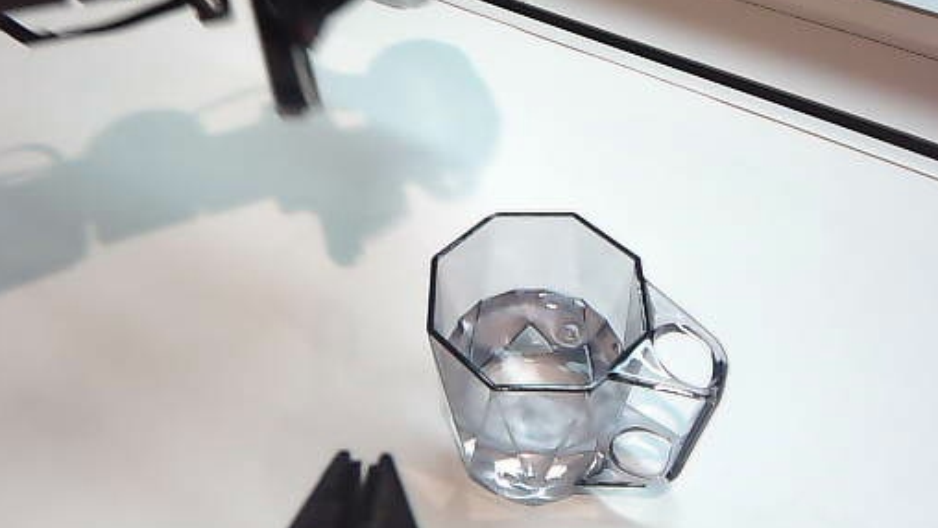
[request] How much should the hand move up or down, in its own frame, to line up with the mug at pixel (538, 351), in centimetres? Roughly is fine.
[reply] 18 cm down
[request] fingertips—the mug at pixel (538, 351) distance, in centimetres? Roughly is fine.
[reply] Roughly 28 cm
